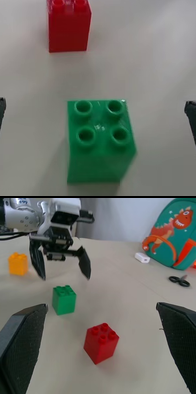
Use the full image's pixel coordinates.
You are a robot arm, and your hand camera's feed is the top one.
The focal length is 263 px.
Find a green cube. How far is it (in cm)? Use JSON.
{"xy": [100, 140], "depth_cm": 12.2}
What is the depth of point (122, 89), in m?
0.19
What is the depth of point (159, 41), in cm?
22.8
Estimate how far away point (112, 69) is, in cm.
20.4
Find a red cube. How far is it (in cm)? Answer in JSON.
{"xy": [68, 18], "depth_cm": 19.2}
